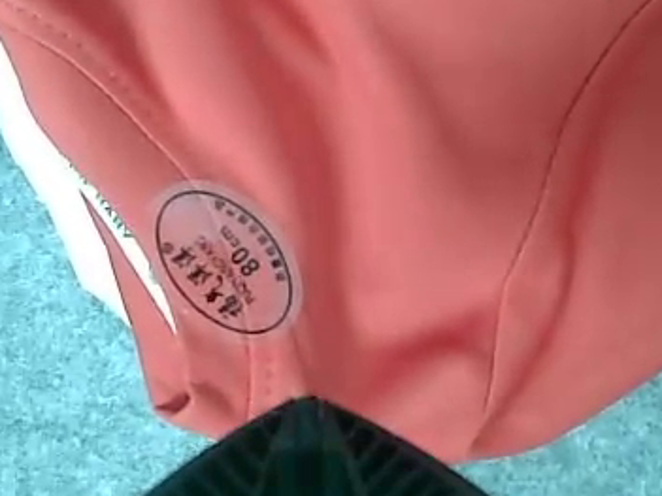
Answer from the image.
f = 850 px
How far away from the viewer does the red shirt located at x=395, y=106 sit? Tell me briefly.
Around 18.3 centimeters.
Estimate the distance between the camera and pixel x=604, y=51. Tell me briefly.
Looks like 18.8 centimeters.
How far from the camera would you say pixel x=446, y=57 is? Tell me briefly.
About 18.1 centimeters from the camera.
